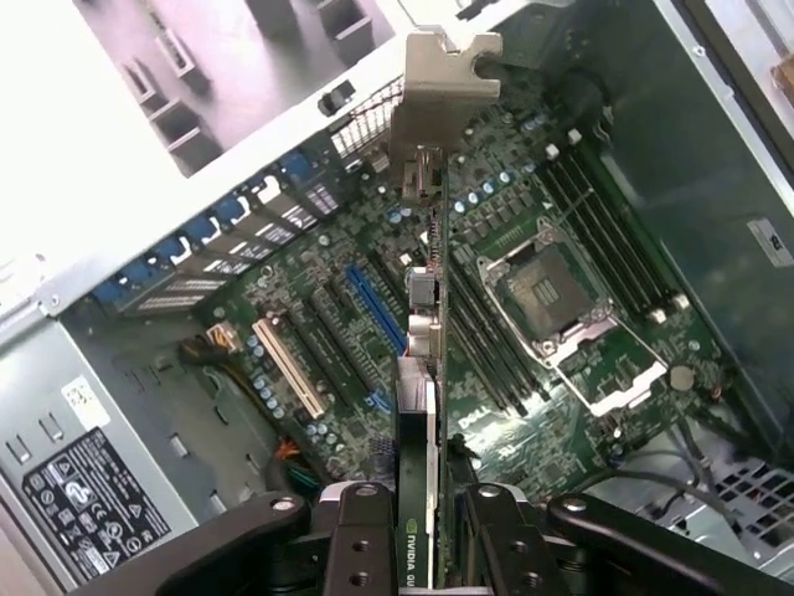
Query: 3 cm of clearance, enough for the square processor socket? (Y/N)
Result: N
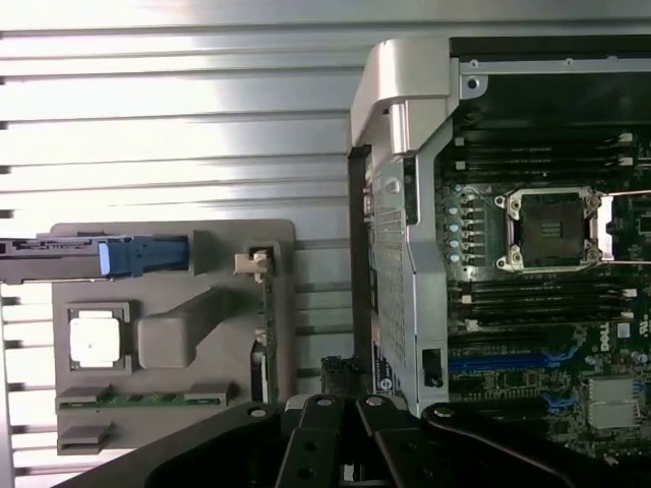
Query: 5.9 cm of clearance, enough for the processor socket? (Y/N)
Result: N
